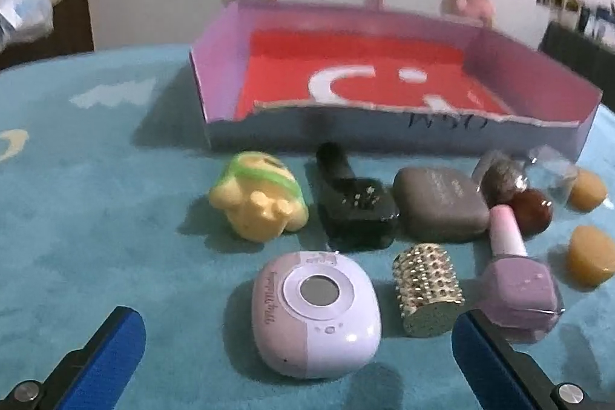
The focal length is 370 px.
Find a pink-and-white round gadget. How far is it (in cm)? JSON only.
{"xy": [315, 313], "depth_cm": 11.9}
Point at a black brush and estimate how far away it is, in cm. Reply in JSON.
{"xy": [351, 201], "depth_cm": 17.5}
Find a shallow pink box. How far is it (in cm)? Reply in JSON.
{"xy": [215, 134], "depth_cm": 22.8}
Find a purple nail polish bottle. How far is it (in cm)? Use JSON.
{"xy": [518, 280], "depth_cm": 13.7}
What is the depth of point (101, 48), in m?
1.217
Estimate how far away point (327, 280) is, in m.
0.132
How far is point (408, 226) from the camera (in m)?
0.182
